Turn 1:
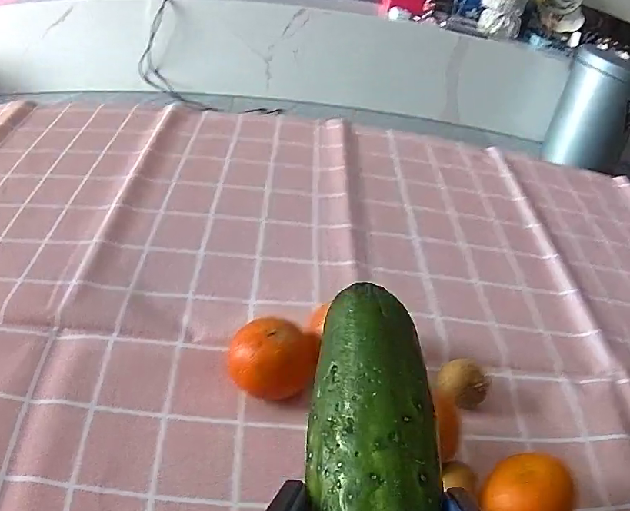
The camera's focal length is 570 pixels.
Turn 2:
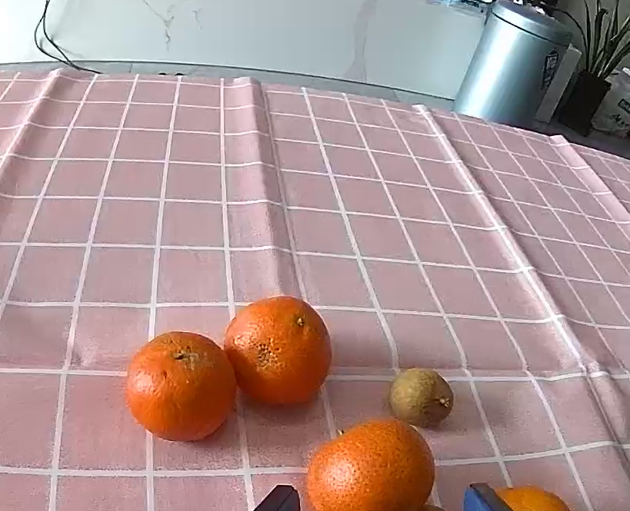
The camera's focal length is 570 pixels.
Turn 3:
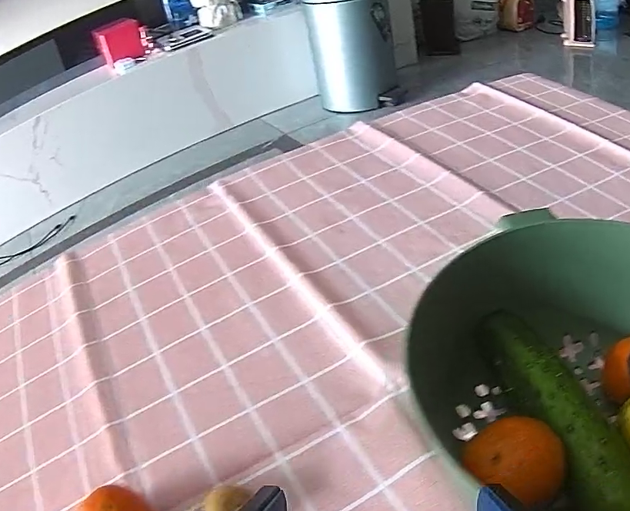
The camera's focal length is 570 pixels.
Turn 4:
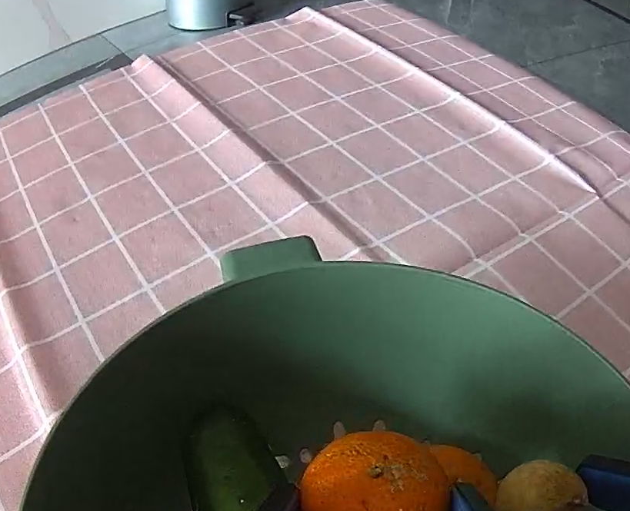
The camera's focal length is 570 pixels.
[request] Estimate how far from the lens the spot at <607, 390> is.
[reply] approx. 163mm
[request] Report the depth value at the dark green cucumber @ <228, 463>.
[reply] approx. 173mm
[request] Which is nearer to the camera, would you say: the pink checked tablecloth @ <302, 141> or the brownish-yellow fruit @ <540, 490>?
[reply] the brownish-yellow fruit
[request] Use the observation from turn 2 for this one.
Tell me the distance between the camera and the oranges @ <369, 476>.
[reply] approx. 178mm
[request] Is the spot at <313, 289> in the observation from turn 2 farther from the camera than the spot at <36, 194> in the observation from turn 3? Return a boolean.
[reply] false
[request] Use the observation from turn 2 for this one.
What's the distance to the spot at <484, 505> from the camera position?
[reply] approx. 115mm
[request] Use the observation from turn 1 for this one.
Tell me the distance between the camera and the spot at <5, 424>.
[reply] approx. 254mm
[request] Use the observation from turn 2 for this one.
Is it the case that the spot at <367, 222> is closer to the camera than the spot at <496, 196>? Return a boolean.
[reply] true
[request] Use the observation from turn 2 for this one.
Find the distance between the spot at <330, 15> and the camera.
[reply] approx. 1582mm
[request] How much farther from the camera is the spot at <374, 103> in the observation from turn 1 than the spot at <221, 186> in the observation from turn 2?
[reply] 1378mm
